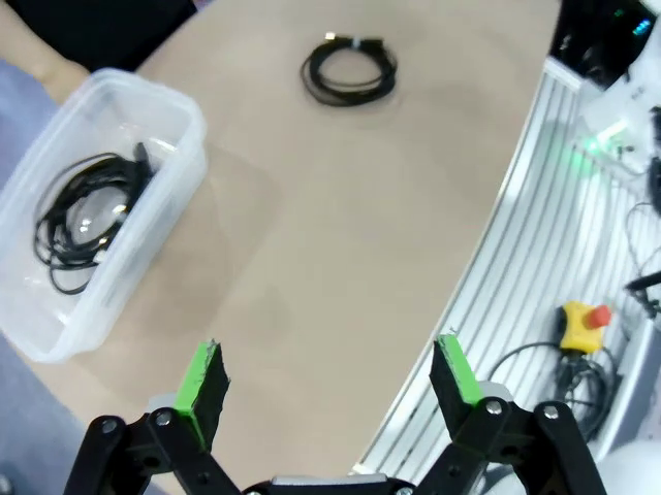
Question: what is distance of point <469, 473> to the camera
[cm]
Answer: 7.2

Question: what is distance of point <162, 330> to the camera
[cm]
Answer: 41.9

Question: what is distance of point <82, 464> to the camera
[cm]
Answer: 6.9

Question: what is distance of point <313, 139> to the camera
[cm]
Answer: 49.1

Question: what is distance of point <639, 378> to the camera
[cm]
Answer: 50.1

